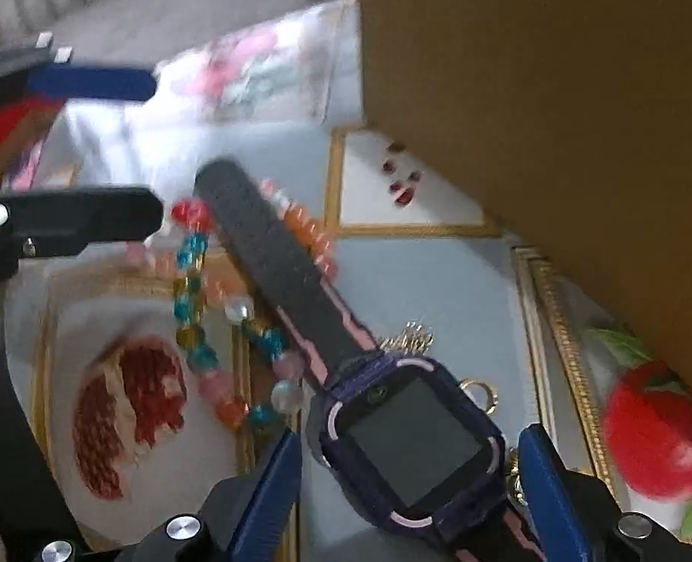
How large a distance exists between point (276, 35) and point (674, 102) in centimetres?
24.6

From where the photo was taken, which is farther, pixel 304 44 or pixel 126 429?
pixel 304 44

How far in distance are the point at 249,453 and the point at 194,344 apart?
0.123 feet

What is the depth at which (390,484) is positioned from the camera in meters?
0.109

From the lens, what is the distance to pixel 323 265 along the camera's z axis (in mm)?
160

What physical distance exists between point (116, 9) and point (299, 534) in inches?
83.92

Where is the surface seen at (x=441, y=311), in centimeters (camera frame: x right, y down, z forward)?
(3.1, 1.0, 14.9)

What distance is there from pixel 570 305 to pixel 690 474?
0.238 ft

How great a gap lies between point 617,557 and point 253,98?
0.238 m

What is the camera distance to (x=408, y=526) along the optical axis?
102mm

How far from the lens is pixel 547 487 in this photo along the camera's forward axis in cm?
8.4

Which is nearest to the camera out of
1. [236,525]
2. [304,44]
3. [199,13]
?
[236,525]

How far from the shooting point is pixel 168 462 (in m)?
0.131

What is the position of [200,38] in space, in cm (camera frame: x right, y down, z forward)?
(-46.4, -74.0, 123.5)

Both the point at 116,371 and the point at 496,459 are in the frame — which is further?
the point at 116,371

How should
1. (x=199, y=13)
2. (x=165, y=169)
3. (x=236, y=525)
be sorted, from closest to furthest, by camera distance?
(x=236, y=525) < (x=165, y=169) < (x=199, y=13)

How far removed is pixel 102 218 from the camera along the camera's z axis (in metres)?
0.120

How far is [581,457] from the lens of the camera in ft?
0.386

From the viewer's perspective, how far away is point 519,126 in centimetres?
12.7

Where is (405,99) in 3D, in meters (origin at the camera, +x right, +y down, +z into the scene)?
(0.021, -0.069, 0.167)

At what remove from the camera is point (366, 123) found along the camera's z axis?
203 mm

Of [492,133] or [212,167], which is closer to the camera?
[492,133]

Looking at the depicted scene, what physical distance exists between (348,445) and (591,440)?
0.074 metres
